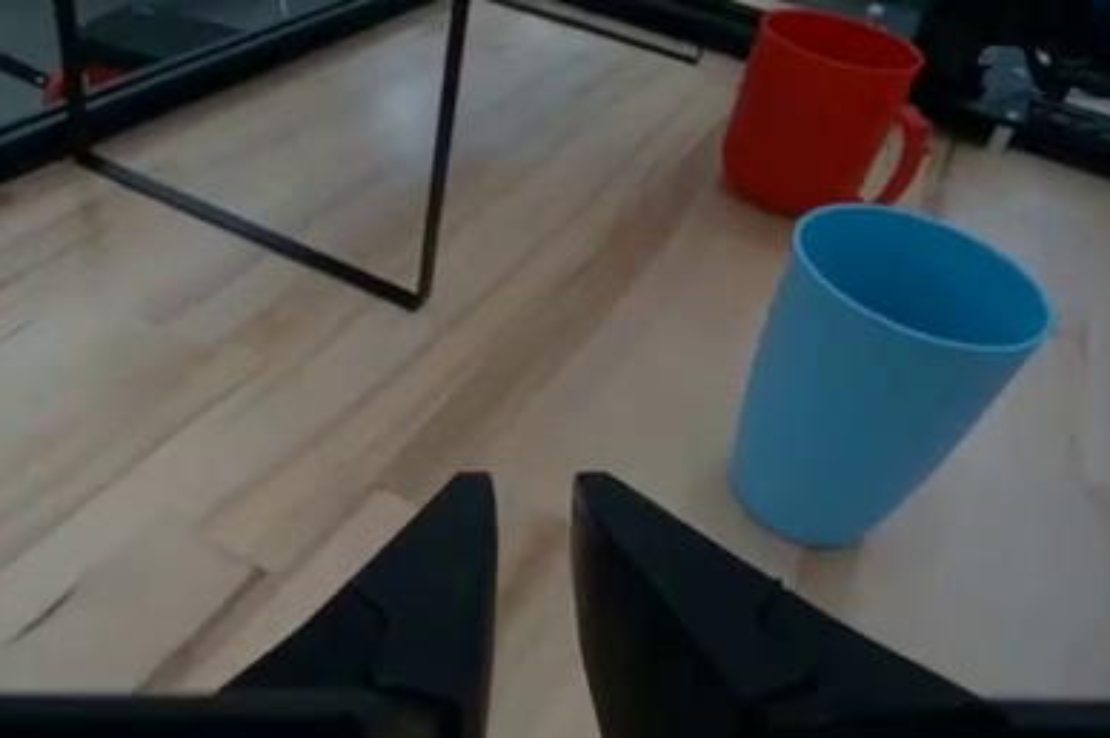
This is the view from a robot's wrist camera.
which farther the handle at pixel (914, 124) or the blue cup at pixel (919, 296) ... the handle
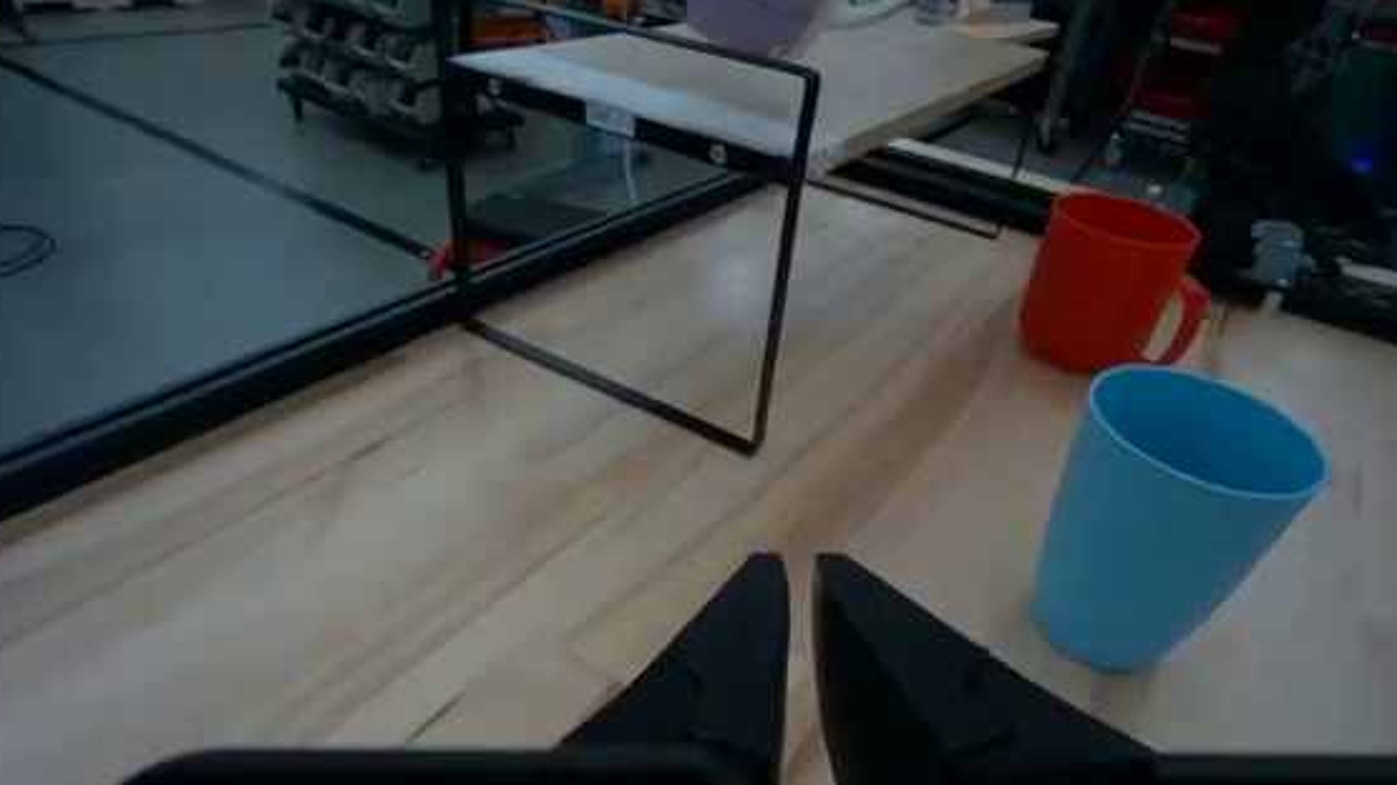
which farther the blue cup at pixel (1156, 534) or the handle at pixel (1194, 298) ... the handle
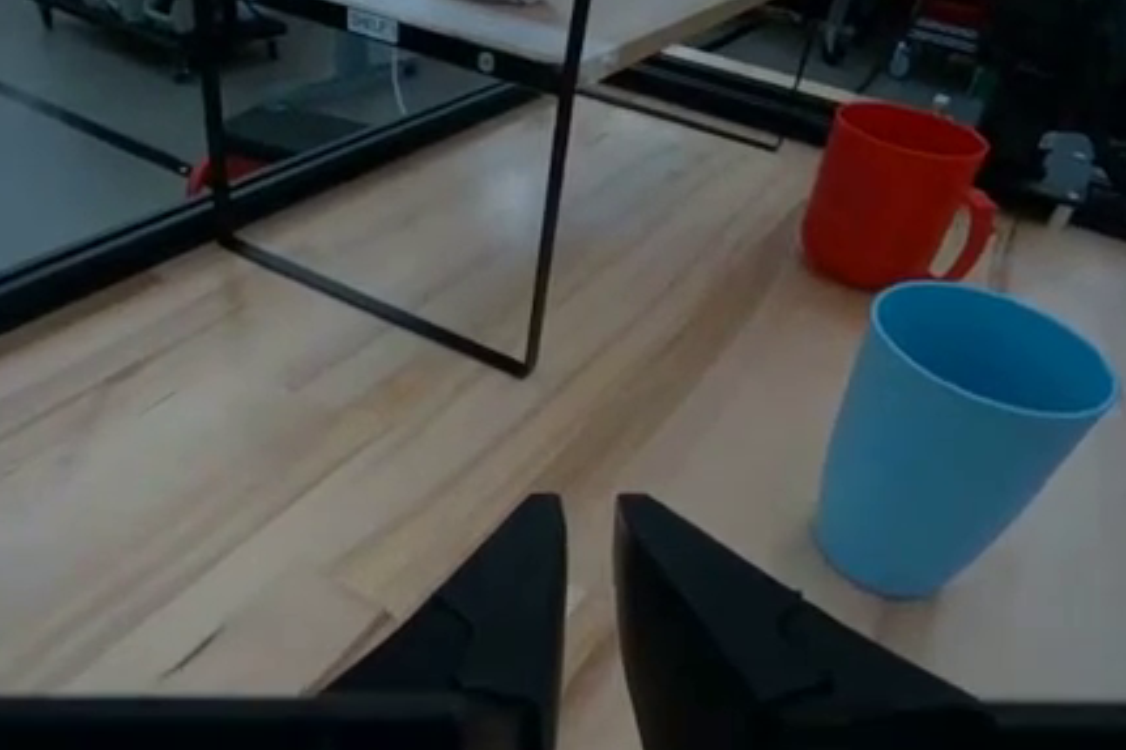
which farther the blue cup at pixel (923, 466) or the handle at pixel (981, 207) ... the handle
